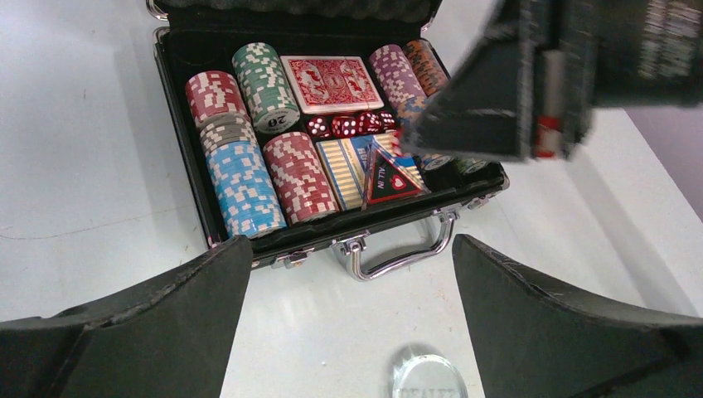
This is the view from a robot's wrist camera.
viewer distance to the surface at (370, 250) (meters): 0.31
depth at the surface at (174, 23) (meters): 0.28
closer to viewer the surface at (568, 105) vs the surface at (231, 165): surface at (568, 105)
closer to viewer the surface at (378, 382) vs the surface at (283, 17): surface at (378, 382)
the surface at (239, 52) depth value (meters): 0.30
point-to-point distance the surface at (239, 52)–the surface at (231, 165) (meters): 0.12
